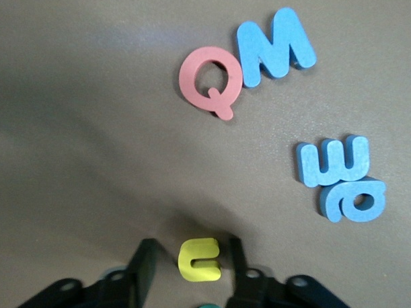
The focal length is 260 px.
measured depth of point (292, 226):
0.15 metres.
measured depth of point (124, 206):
0.15 metres.
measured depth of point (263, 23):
0.14 metres.
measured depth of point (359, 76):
0.14 metres.
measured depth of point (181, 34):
0.14 metres.
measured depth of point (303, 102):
0.14 metres.
